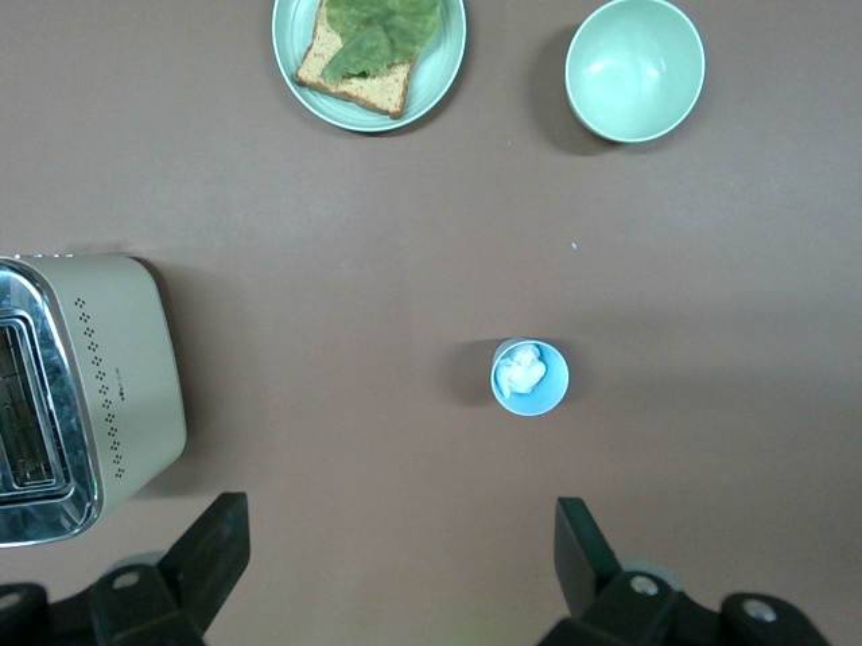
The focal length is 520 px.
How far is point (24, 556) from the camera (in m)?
0.644
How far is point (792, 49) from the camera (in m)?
0.546
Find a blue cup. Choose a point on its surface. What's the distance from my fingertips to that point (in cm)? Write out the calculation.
Where the fingertips would meet: at (402, 526), depth ≈ 16.4 cm
Blue cup: at (534, 403), depth ≈ 55.0 cm
Ahead = object depth - fingertip depth = 55.0 - 16.4 = 38.6 cm
Right of the fingertips ≈ 11.4 cm
Down from the fingertips ≈ 1.6 cm
Distance = √(ahead² + right² + down²) = √(38.6² + 11.4² + 1.6²) = 40.3 cm
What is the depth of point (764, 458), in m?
0.614
